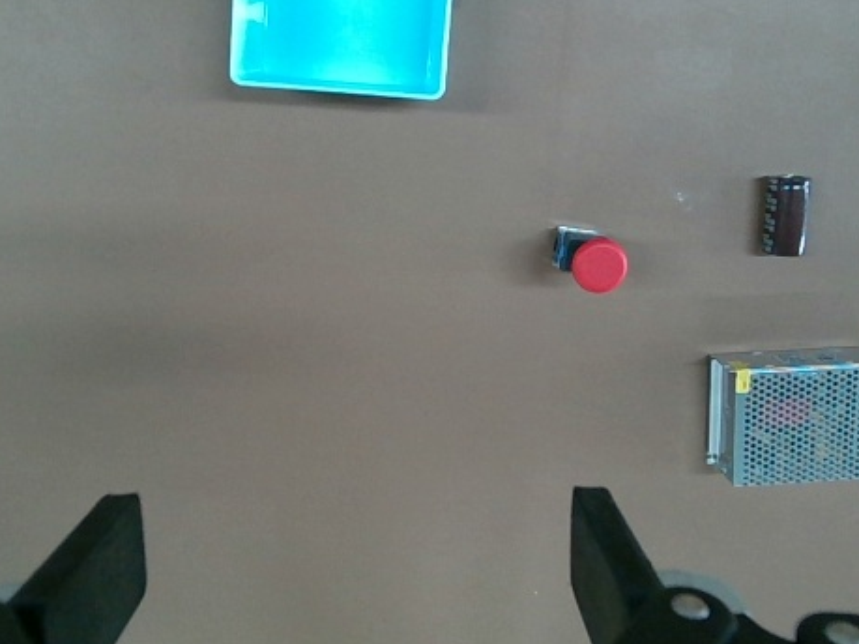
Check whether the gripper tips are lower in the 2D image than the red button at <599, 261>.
Yes
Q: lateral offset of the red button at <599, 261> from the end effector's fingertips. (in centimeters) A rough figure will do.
Right: 14 centimeters
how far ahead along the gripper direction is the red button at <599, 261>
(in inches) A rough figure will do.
13 inches
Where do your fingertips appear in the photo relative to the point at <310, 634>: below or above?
Above
